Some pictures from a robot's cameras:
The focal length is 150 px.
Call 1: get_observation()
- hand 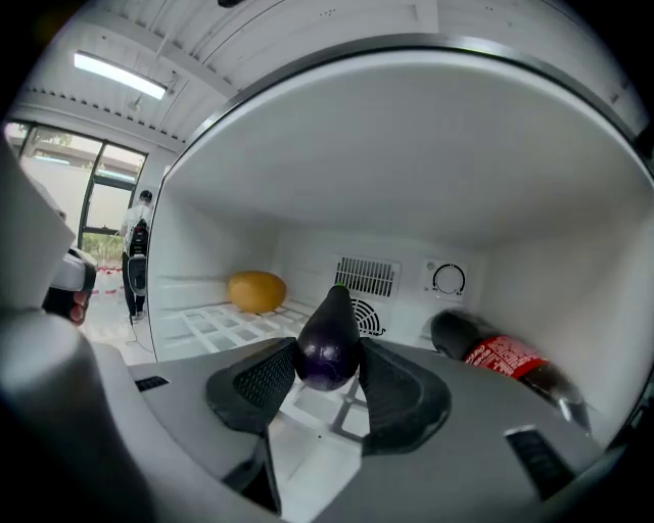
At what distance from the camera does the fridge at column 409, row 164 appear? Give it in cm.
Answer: 6.5
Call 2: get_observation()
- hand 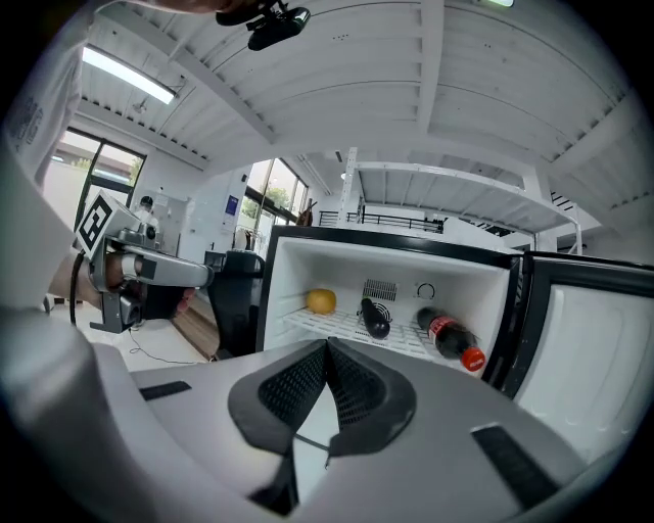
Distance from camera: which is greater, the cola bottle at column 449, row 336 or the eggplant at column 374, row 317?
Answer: eggplant
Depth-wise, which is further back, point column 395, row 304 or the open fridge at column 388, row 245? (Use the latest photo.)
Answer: point column 395, row 304
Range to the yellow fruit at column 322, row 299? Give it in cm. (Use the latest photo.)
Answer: 33.9
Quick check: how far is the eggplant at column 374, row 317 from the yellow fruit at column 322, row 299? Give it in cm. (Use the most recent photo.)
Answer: 12.0
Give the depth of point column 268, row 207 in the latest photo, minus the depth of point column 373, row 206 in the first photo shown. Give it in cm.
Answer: 451.5
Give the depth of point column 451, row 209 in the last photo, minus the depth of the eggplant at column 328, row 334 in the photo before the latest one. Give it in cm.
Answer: 102.0
